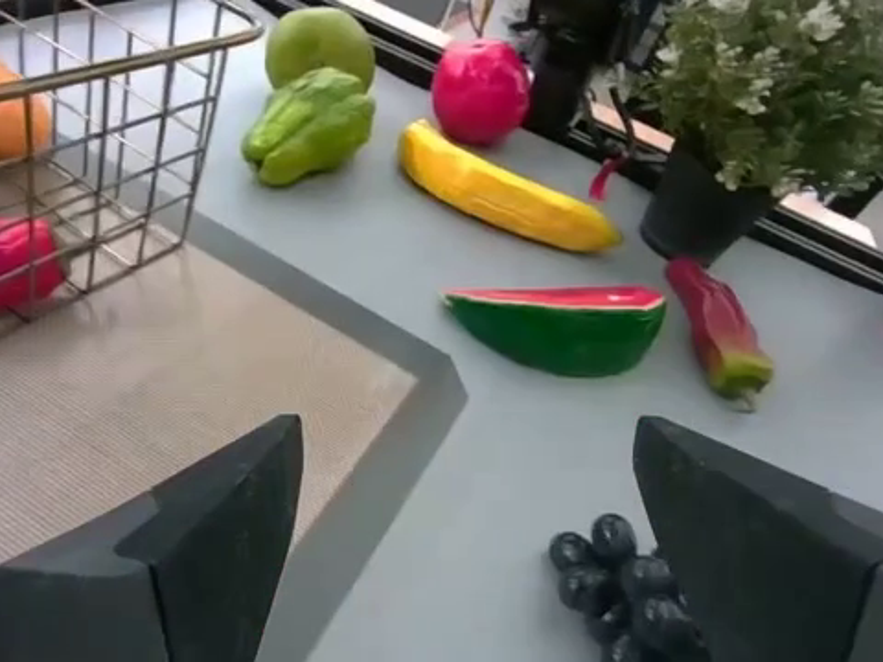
### If tape were laid horizontally from the left edge of the picture, which would it reach only using more tape, the red pepper at pixel 733,359 or the yellow fruit at pixel 482,190?
the red pepper

### Which has less clearance from the photo's bottom edge, the red pepper at pixel 733,359 or the bushy potted plant?
the red pepper

### If the yellow fruit at pixel 482,190 were pushed straight toward the bushy potted plant, which way would it move from the camera's view, right or left?
right

### Does the red pepper at pixel 733,359 fall inside the right half of the frame?
yes

### Measuring in pixels up from the bottom edge of the photo, is the bushy potted plant at a greater height than the yellow fruit at pixel 482,190?
yes

### With the gripper at the image centre, which of its sides is more likely to bump the bushy potted plant, right or left?
right

